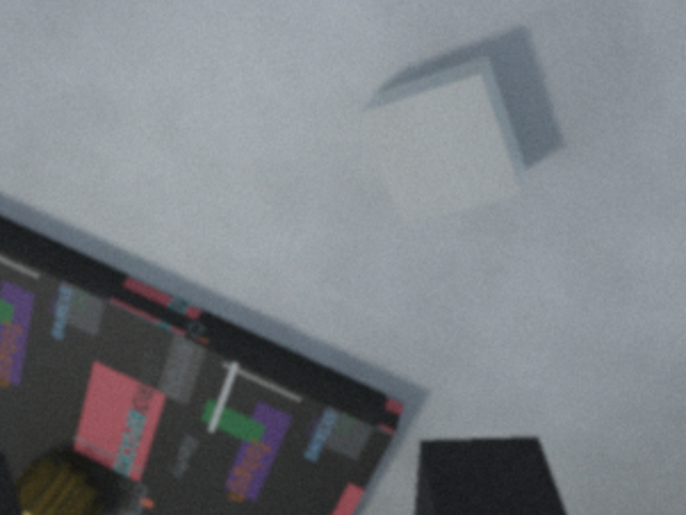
Of the gear near [55, 511] and pixel [532, 128], the camera is farther from the gear near [55, 511].
Along the optical axis, pixel [242, 424] lies beyond pixel [550, 121] by 51 mm.
Between the gear near [55, 511] and the book near [115, 399], the distance is 43 mm.
Seen from the camera, pixel [322, 377] lies at a depth of 241 mm.
The book near [115, 399] has a depth from the camera of 255 mm.
